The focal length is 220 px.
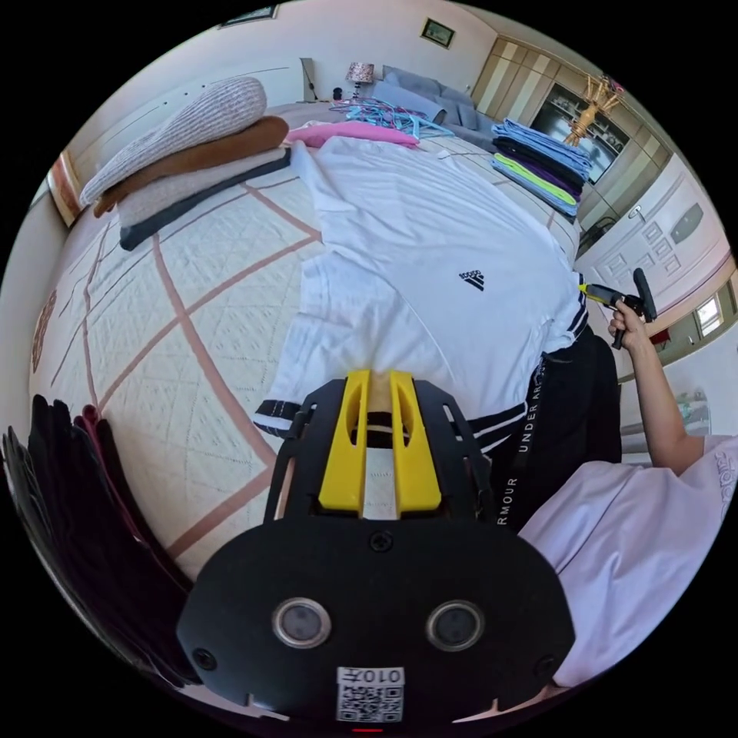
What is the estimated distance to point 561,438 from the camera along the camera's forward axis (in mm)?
270

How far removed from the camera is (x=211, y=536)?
0.13 meters

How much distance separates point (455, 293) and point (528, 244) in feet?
1.01

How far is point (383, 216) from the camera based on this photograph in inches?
10.81

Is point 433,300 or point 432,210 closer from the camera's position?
point 433,300

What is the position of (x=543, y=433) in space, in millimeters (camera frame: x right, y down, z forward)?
(288, 95, 288)

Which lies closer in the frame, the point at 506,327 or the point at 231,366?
the point at 231,366

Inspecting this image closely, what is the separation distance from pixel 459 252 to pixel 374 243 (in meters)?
0.13

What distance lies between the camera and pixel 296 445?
0.08m

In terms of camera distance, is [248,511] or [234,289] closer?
[248,511]

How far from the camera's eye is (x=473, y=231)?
0.980 feet

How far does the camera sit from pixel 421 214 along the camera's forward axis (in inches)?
11.38

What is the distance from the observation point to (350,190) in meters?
0.29

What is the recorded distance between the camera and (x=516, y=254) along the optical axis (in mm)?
309

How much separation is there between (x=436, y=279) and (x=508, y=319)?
11.7 cm

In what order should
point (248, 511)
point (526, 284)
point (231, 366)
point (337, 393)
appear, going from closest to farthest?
point (337, 393) < point (248, 511) < point (231, 366) < point (526, 284)

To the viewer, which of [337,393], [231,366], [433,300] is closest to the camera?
[337,393]

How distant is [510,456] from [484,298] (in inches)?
10.30

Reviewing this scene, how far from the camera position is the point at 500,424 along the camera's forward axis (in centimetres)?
22.2

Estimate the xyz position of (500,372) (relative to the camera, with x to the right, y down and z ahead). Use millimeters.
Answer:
(157, -5, 235)

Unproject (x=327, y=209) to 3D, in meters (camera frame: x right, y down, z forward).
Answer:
(-0.065, -0.244, 0.256)

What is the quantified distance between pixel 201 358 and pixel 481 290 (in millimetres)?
347

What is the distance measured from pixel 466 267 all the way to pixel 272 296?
0.835 feet
